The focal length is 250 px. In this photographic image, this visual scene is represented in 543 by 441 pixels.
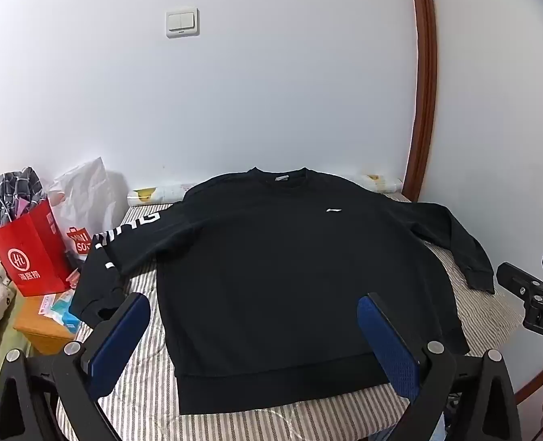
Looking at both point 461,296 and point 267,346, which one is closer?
point 267,346

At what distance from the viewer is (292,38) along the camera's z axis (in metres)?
0.573

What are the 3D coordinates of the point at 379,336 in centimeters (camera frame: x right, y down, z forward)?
(4.4, 4.6, 8.5)

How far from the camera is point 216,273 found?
16.82 inches

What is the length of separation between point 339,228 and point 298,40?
540mm

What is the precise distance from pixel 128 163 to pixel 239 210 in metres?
0.382

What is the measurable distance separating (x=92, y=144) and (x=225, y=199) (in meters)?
0.457

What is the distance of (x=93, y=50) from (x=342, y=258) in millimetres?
849

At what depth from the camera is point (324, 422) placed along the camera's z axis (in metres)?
0.216

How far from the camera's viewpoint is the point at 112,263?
0.399 m

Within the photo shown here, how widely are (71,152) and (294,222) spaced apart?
71.3 cm

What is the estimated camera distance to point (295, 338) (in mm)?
328

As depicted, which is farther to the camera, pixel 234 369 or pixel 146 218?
pixel 146 218

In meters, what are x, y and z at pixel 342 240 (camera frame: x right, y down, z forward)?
(0.156, 0.042, 0.532)

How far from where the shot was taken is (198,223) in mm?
538

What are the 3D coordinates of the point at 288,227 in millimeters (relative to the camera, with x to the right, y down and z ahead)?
(40, 15, 569)

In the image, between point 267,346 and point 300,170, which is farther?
point 300,170

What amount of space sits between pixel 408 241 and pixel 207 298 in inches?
17.17

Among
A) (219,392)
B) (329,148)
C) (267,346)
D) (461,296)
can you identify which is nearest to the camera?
(219,392)

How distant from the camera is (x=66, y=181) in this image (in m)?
0.492

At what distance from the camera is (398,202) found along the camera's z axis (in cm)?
70.6

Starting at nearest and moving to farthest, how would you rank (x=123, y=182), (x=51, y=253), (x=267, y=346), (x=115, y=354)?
(x=115, y=354) < (x=267, y=346) < (x=51, y=253) < (x=123, y=182)

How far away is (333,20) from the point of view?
1.830ft
